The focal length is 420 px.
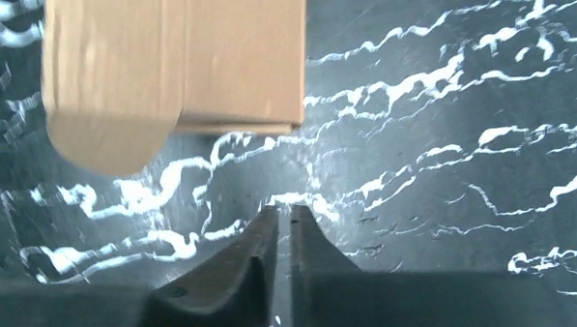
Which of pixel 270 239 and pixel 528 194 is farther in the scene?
pixel 528 194

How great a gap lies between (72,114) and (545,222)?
328 millimetres

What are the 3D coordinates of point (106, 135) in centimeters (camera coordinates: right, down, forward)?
(-6.6, -1.0, 15.4)

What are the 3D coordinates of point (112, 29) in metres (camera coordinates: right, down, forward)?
(-0.059, -0.045, 0.143)

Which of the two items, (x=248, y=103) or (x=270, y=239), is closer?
(x=270, y=239)

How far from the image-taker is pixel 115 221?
0.28 m

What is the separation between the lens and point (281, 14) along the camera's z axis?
222 mm

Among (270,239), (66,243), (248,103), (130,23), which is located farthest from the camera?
(66,243)

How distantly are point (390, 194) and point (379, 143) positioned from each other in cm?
3.8

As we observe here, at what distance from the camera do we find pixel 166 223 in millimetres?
288

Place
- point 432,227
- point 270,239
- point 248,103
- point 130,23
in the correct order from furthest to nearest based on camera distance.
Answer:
point 432,227 > point 248,103 > point 130,23 > point 270,239

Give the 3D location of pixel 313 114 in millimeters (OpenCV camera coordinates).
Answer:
(18, -34, 294)

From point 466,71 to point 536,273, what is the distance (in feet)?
0.55

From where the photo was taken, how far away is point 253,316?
68 millimetres

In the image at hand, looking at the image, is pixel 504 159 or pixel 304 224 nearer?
pixel 304 224

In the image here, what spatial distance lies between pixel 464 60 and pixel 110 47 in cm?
25.0

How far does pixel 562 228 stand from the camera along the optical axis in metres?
0.32

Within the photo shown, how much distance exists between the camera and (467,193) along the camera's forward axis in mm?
308

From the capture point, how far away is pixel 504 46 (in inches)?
12.00

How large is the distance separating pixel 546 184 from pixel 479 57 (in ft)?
0.36

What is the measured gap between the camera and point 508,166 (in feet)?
1.02

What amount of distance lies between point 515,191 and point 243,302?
1.003 ft

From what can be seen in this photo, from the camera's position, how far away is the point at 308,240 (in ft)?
0.35
